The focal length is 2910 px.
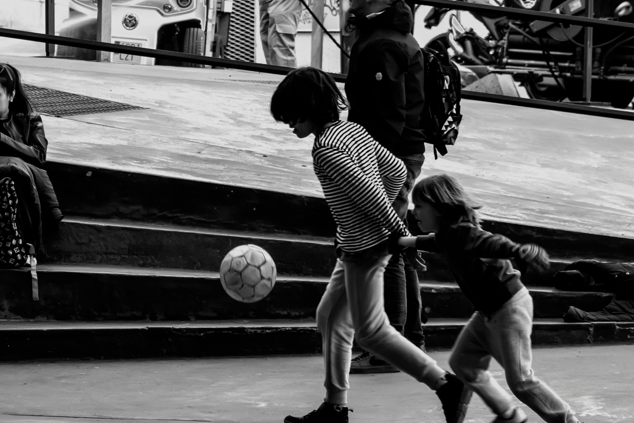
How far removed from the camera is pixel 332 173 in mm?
11634

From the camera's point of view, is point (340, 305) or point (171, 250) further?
point (171, 250)

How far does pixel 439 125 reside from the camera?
14226 mm

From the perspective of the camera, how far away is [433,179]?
36.9 feet

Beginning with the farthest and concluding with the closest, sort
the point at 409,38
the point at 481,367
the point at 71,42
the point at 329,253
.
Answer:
1. the point at 71,42
2. the point at 329,253
3. the point at 409,38
4. the point at 481,367

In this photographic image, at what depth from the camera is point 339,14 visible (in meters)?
37.8

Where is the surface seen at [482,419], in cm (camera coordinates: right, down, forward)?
(70, 88, 1230)

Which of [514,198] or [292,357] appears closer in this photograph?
[292,357]

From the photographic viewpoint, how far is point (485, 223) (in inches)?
631

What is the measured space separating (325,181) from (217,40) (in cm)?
2316

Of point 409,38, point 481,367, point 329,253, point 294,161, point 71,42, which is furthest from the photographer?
point 71,42

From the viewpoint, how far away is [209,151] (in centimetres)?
1888

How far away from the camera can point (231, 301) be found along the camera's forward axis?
1521 centimetres

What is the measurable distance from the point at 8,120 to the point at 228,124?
5.97 m

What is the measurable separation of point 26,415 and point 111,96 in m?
10.9

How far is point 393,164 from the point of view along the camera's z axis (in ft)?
41.4

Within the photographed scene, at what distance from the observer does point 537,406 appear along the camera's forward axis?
1092cm

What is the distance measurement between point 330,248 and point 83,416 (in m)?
4.22

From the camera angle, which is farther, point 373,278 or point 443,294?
point 443,294

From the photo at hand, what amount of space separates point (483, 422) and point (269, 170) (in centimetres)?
618

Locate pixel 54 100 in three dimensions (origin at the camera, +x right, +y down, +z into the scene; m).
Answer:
(-1.97, -0.83, 21.70)

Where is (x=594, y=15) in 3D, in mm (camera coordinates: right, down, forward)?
(3423, -2420, 35938)

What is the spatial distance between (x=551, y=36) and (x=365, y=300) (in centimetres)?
2472
